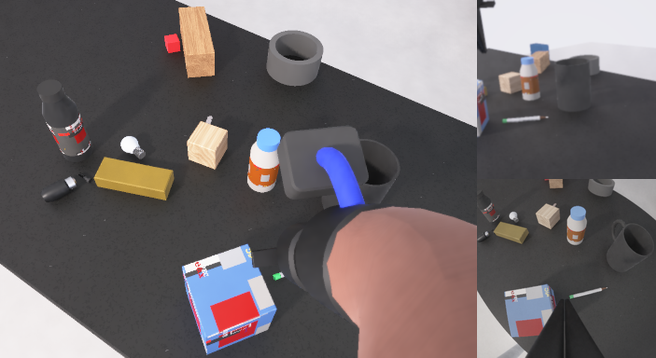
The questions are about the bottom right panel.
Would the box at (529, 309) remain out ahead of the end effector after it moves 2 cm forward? yes
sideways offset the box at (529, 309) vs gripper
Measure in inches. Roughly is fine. 2 in to the left
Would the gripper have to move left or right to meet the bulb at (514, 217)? left
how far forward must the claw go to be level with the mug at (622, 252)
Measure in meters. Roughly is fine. 0.10 m
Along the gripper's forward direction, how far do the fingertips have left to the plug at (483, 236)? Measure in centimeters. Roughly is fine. 20 cm
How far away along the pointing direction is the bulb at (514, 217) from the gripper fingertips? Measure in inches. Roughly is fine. 9 in
